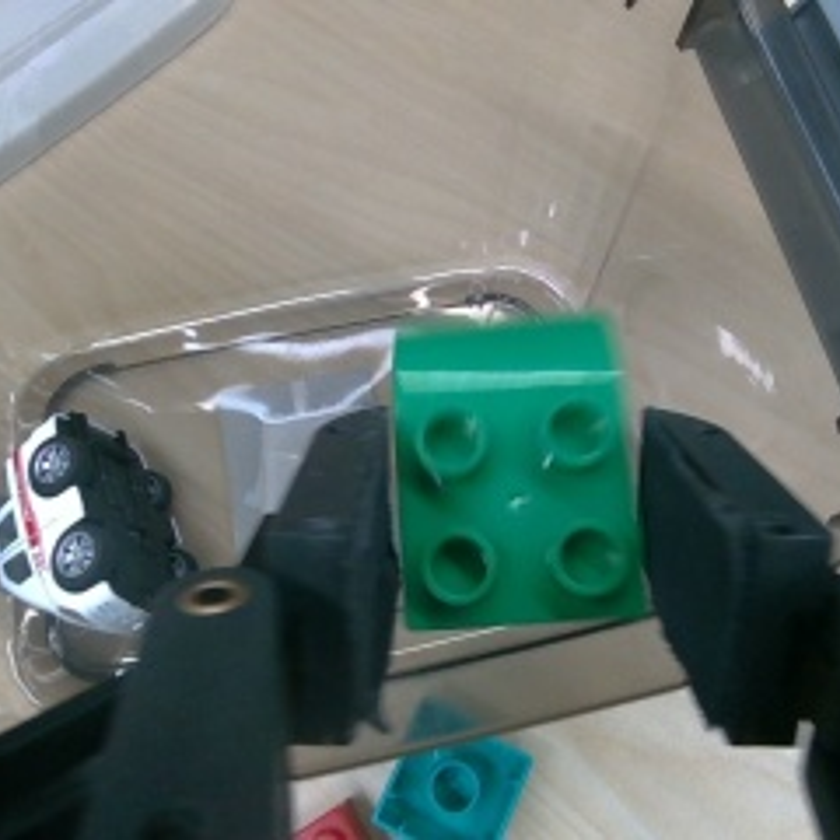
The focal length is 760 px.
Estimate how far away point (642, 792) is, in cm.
21.4
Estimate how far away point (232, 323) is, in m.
0.264
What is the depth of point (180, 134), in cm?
29.6
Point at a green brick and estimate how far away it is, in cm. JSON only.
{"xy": [519, 544], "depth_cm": 9.8}
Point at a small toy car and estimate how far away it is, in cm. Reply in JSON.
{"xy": [82, 533], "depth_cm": 19.2}
